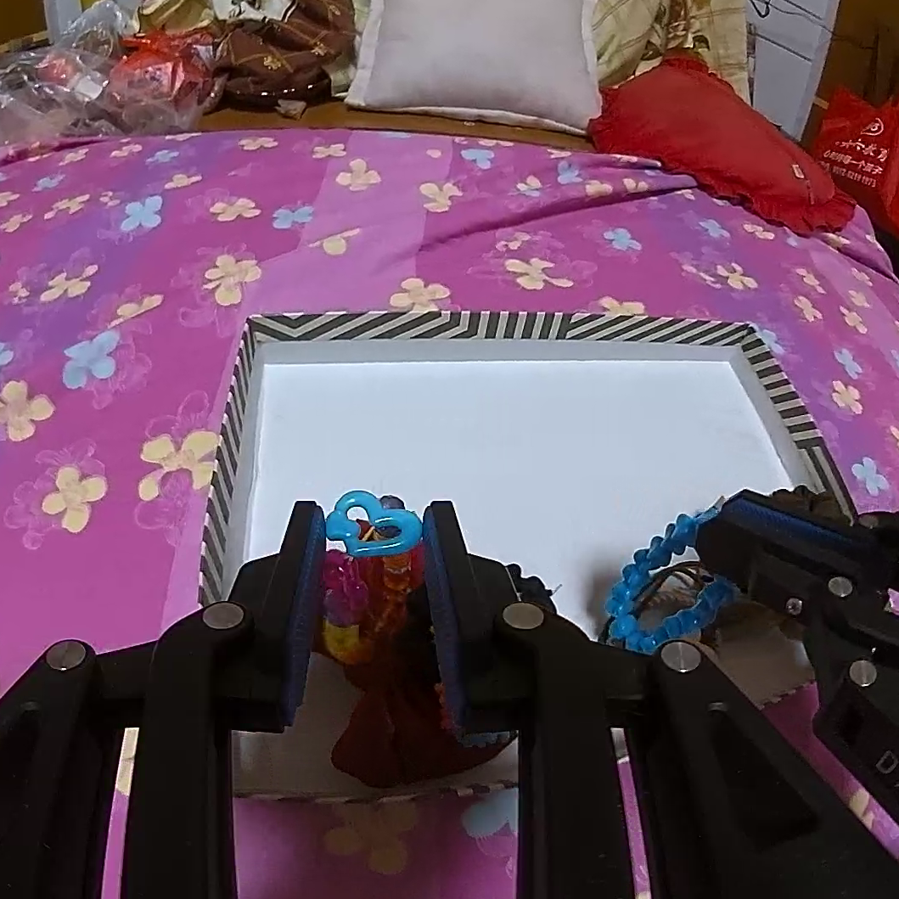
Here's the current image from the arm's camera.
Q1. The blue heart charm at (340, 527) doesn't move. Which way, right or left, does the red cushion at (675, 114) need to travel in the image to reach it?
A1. left

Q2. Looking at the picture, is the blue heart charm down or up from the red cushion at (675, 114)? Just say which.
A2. down

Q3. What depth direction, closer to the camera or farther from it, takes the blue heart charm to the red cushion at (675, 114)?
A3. farther

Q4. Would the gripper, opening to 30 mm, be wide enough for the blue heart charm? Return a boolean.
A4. true

